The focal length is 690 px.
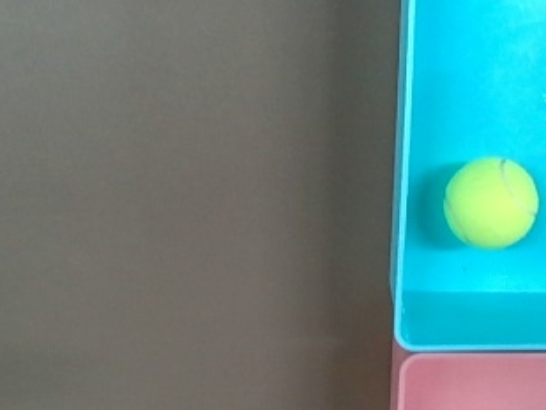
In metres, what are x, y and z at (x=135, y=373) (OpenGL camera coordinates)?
(-0.113, -0.139, -0.559)

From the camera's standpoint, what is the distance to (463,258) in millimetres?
534

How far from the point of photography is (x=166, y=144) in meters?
0.53

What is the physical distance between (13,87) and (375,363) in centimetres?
34.9

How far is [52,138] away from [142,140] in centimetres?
6.7

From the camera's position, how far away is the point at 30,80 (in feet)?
1.71

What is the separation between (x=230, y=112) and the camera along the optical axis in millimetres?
519

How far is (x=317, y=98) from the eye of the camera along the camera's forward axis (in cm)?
51.5

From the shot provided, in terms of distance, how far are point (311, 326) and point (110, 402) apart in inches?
7.09

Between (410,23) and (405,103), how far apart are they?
0.05 meters

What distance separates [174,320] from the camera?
0.55 m

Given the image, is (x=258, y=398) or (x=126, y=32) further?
(x=258, y=398)

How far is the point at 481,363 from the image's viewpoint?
54.4cm

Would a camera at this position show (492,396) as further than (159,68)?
Yes

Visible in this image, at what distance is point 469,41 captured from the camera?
0.51m

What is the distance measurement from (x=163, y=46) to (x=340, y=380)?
0.29 m

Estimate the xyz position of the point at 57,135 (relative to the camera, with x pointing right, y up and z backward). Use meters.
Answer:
(-0.160, 0.051, -0.527)

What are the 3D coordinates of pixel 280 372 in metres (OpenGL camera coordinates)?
(0.006, -0.138, -0.555)

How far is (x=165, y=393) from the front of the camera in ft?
1.84

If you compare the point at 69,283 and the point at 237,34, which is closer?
the point at 237,34

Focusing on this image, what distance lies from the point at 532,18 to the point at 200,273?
1.030ft
